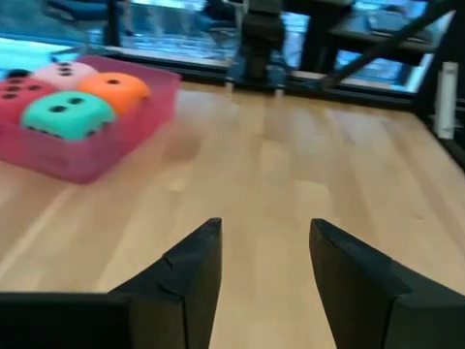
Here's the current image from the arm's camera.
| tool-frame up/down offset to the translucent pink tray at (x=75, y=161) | down by 4.8 centimetres |
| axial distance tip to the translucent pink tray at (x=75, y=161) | 24.2 centimetres |
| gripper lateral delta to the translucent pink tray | left by 19.2 centimetres |
